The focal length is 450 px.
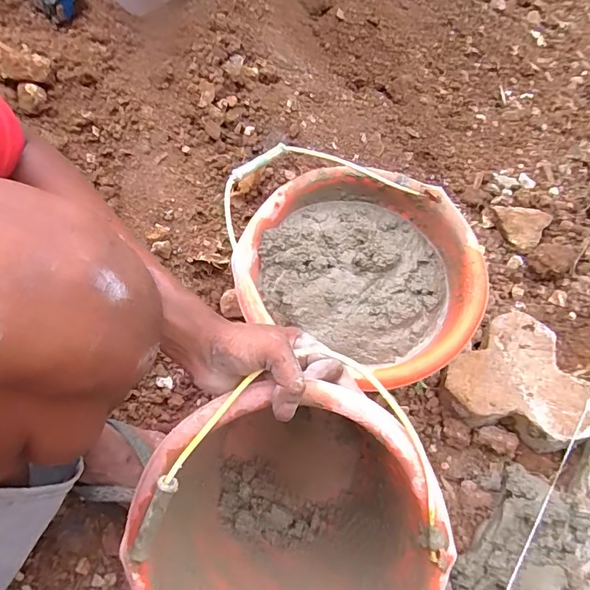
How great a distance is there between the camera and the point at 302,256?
56.1 cm

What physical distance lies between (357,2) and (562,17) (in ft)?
2.375

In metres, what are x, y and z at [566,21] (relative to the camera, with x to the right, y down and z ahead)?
(0.720, -0.725, 1.161)

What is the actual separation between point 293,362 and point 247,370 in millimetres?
39

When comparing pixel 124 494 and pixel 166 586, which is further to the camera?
pixel 124 494

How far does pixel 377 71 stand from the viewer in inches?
32.59

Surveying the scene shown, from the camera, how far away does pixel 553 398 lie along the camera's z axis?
607 mm

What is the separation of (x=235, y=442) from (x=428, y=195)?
391 millimetres

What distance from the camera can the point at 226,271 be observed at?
2.262 feet

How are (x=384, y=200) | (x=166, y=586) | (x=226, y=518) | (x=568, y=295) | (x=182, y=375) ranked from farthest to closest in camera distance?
(x=568, y=295) > (x=182, y=375) > (x=384, y=200) > (x=226, y=518) > (x=166, y=586)

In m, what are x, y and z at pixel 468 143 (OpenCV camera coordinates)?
(0.340, -0.298, 0.869)

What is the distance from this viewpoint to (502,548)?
0.540 m

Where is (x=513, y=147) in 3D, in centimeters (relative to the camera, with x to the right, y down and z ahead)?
(43.4, -29.3, 87.8)

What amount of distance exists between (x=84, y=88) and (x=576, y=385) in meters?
0.813

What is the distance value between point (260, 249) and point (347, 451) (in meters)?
0.283

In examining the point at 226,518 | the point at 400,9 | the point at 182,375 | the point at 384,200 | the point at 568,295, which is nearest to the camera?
the point at 226,518

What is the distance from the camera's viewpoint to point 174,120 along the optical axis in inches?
26.72

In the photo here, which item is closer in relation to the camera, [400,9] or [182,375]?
[182,375]

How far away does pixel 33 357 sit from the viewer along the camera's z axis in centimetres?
19.2

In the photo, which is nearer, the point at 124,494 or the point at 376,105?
the point at 124,494

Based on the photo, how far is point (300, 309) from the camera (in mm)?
535

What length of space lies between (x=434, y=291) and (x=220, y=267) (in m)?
0.314

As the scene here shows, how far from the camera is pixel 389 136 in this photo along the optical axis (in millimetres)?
789
